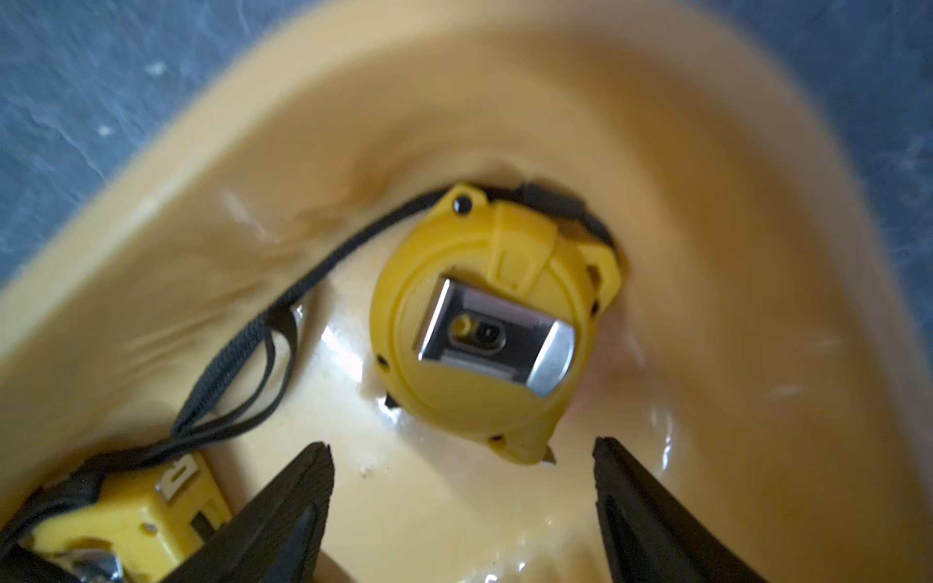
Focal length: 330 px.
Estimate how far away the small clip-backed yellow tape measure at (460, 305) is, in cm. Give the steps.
Actual size ~ 5.5 cm
Edge pixels: (382, 271), (586, 360)
Size in pixels = sqrt((586 - 382)**2 + (360 - 271)**2) = 223 px
Distance = focal length * actual size / size in pixels = 330 * 5.5 / 223 = 8.1 cm
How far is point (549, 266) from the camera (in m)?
0.075
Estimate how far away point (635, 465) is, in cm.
8.0
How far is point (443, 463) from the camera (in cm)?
12.2
